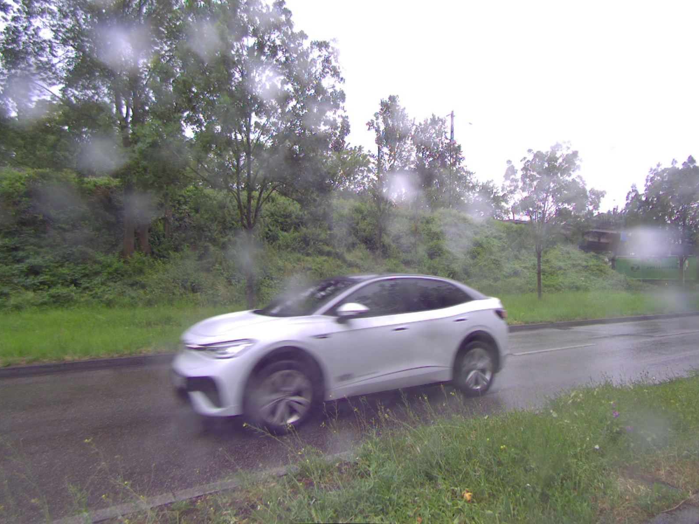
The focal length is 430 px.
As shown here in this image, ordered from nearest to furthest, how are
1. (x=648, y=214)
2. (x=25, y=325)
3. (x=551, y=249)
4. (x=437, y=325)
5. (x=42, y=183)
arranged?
1. (x=437, y=325)
2. (x=25, y=325)
3. (x=42, y=183)
4. (x=648, y=214)
5. (x=551, y=249)

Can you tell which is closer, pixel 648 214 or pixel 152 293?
pixel 152 293

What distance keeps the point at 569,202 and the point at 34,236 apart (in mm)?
22222

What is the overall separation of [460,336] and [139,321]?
8548 mm

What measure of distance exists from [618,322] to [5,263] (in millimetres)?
22872

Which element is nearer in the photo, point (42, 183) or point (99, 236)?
point (99, 236)

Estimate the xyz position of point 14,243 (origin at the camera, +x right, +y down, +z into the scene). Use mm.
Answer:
(-12363, -658, 15658)

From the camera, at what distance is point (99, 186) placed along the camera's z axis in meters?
19.6

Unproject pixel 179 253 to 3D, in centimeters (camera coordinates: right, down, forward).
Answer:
(-716, -35, 1802)

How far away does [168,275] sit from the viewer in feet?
50.5

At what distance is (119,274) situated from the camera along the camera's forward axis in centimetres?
1570

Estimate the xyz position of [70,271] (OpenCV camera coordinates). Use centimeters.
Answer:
(-971, 31, 1479)

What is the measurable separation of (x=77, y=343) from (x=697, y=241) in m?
37.4

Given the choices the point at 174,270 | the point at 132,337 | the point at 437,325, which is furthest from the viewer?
the point at 174,270

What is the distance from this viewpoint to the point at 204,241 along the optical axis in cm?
1873

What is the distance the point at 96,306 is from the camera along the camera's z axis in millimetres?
12984

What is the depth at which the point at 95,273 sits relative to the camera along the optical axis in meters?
14.9

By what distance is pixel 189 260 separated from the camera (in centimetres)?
1740

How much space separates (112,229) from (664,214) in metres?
35.1

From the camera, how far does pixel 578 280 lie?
27148 mm

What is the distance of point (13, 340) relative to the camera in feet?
25.6

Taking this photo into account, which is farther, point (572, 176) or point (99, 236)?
point (572, 176)

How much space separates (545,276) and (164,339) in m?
24.7
